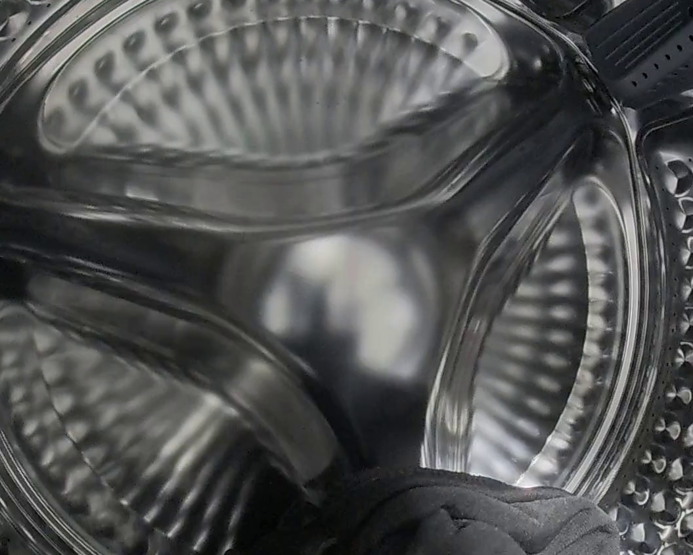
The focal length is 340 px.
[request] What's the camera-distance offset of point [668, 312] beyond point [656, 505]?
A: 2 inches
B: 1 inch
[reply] A
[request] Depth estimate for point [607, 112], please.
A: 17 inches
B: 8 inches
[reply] B
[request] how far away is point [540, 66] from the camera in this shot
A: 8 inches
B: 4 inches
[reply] A
